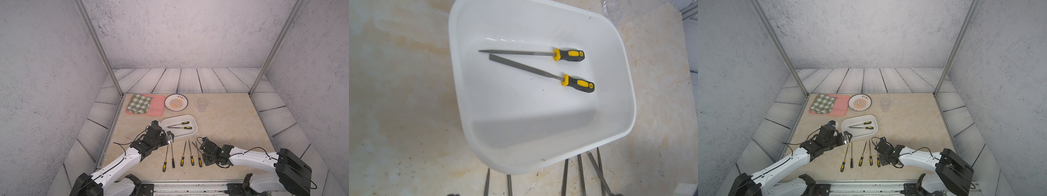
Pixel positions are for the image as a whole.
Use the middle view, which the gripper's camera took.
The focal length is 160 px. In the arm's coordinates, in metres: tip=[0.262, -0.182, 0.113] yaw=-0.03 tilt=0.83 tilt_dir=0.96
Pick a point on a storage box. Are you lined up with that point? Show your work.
Storage box: pixel (455, 57)
Where the gripper would land if lowered straight down: (481, 168)
Gap right in the image ~ -0.043 m
Gap up in the image ~ 0.088 m
Image right, in the arm's axes = (cos(yaw), sin(yaw)) = (cos(-0.03), sin(-0.03)) = (1.000, -0.030)
Image up, in the arm's axes = (-sin(yaw), cos(yaw)) = (0.030, 1.000)
Move = gap right * image right + gap up * image up = -0.043 * (1.000, -0.030) + 0.088 * (0.030, 1.000) = (-0.040, 0.089) m
Goal = tip + move = (0.262, -0.182) + (-0.040, 0.089) = (0.222, -0.093) m
Length of the move = sqrt((-0.040)**2 + 0.089**2) = 0.098 m
Lined up (within 0.02 m)? 0.098 >= 0.02, so no
